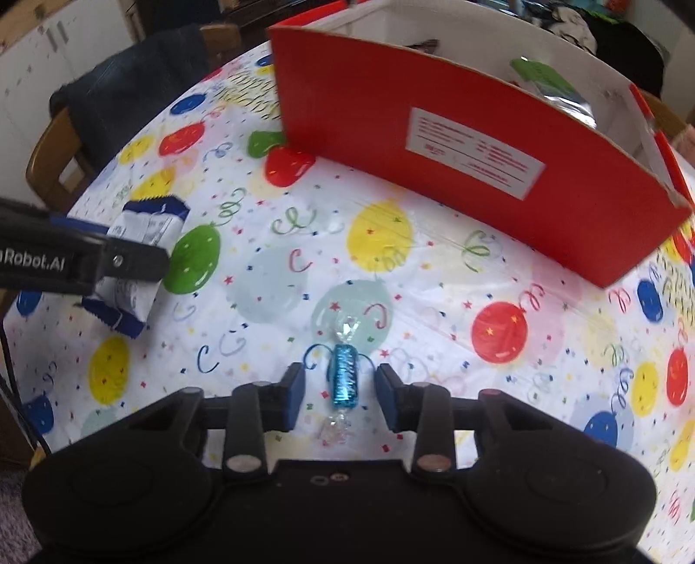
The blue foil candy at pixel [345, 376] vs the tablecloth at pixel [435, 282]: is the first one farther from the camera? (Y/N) N
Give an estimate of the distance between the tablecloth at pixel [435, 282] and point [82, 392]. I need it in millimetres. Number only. 248
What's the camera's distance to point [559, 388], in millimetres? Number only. 162
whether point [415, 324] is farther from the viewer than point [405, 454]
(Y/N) Y
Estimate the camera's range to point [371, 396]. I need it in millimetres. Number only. 166
